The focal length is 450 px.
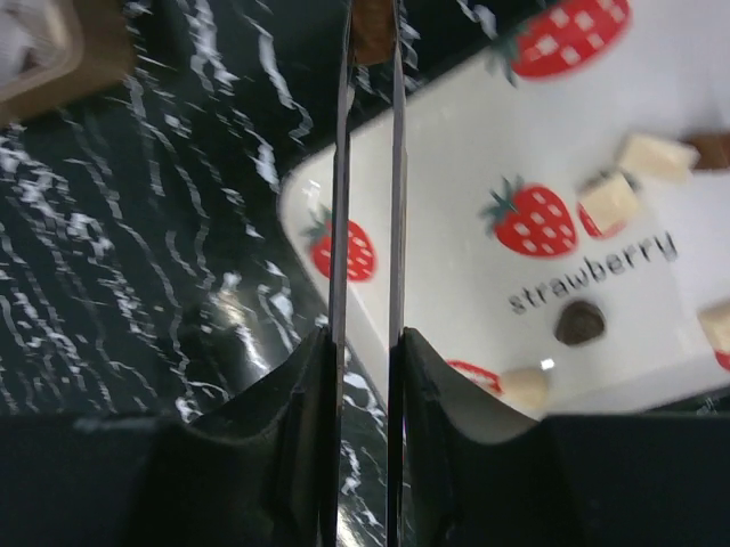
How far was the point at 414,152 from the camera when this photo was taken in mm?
301

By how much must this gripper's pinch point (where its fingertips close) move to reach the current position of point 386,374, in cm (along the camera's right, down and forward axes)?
(1.5, 5.6, 20.0)

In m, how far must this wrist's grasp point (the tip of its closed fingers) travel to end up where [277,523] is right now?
0.085

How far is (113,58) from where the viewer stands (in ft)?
1.037

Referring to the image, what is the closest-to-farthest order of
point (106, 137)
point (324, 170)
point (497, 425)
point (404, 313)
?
point (497, 425) → point (324, 170) → point (404, 313) → point (106, 137)

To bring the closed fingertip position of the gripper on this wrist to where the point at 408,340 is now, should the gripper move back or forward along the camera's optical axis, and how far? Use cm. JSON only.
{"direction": "back", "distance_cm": 2.3}

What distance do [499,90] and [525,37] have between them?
0.033 m

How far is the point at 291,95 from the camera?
0.315 m

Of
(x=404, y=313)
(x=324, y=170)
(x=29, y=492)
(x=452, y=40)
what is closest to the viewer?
(x=29, y=492)

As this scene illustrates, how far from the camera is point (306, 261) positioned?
332 mm

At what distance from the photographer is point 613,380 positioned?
31.0 cm

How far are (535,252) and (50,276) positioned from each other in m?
0.430

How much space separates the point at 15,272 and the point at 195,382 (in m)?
0.209

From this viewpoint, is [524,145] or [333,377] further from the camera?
[524,145]

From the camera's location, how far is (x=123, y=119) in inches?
13.87

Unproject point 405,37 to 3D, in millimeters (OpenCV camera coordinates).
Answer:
(23, -156, 286)

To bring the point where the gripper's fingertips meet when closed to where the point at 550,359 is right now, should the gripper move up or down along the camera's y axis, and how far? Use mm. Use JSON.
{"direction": "down", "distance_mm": 39}

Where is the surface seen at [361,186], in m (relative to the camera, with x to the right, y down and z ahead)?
(-0.006, -0.065, 0.316)

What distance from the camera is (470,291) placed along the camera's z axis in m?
0.320

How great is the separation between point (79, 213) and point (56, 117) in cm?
8.0

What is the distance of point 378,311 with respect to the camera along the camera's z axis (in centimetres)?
34.1

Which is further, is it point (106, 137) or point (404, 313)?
point (106, 137)

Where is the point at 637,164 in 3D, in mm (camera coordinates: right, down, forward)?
(161, -69, 267)

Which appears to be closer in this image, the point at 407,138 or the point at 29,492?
the point at 29,492

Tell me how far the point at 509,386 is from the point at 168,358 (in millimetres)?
301

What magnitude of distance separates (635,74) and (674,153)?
51mm

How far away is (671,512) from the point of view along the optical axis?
0.029 meters
